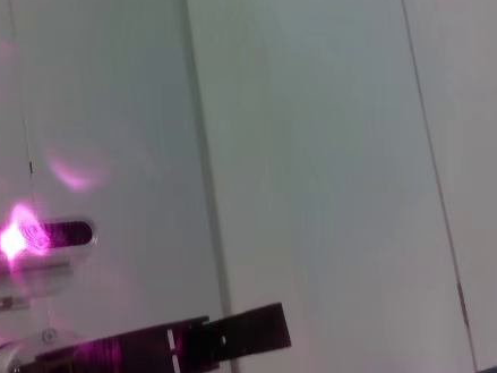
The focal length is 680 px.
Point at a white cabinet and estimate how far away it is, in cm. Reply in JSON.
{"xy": [83, 113], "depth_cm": 137.9}
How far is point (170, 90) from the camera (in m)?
1.42
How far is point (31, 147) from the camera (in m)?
1.34
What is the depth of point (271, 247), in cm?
115.4
